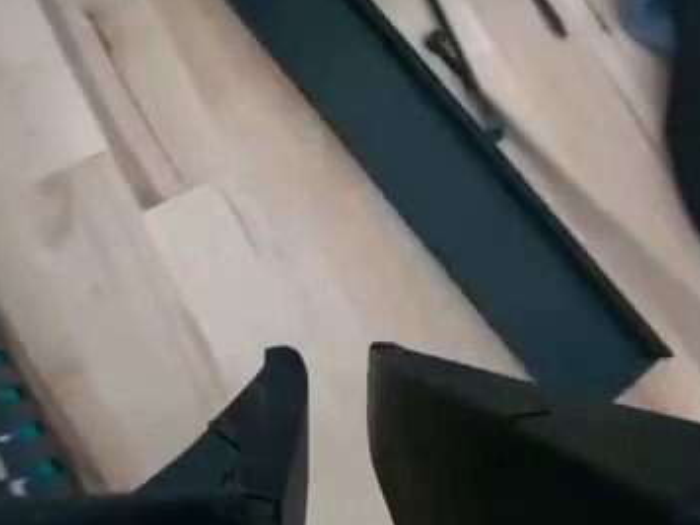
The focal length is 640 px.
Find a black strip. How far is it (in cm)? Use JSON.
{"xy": [584, 344], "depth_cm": 26.7}
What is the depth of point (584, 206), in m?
0.281
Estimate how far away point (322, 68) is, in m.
0.284
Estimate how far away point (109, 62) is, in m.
0.278
